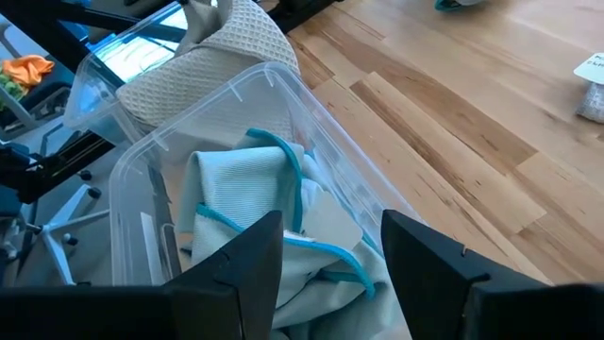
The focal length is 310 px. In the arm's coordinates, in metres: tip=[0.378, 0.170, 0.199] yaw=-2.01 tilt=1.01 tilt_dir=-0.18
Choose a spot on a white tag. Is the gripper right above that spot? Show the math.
White tag: pixel (330, 226)
Where the gripper would land: (410, 315)
Gap right in the picture: about -0.036 m
Gap up in the picture: about 0.045 m
Picture right, in the arm's axes = (cos(yaw), sin(yaw)) = (cos(-2.01), sin(-2.01)) = (-0.425, -0.905)
Picture up, in the arm's axes = (-sin(yaw), cos(yaw)) = (0.905, -0.425)
Move = gap right * picture right + gap up * picture up = -0.036 * (-0.425, -0.905) + 0.045 * (0.905, -0.425) = (0.056, 0.013) m
Target = tip + move = (0.378, 0.170) + (0.056, 0.013) = (0.434, 0.183) m
Length of the move = sqrt(0.056^2 + 0.013^2) = 0.057 m
Lined up (within 0.02 m)? 0.057 >= 0.02, so no
